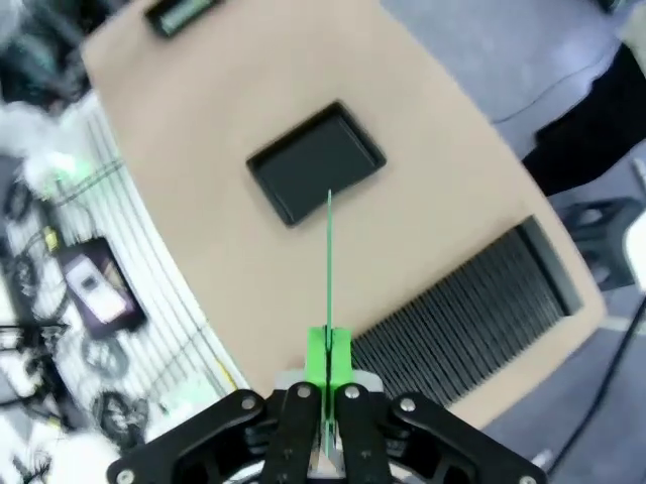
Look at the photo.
Q: What depth does the camera see the empty ESD tray @ x=315, y=162 at?
A: 59.2 centimetres.
Q: Which has the larger depth value, the spot at x=192, y=98 or the spot at x=604, y=352?
A: The spot at x=604, y=352.
Q: How far away from the viewer does the spot at x=441, y=272 sit?
A: 56.0 centimetres.
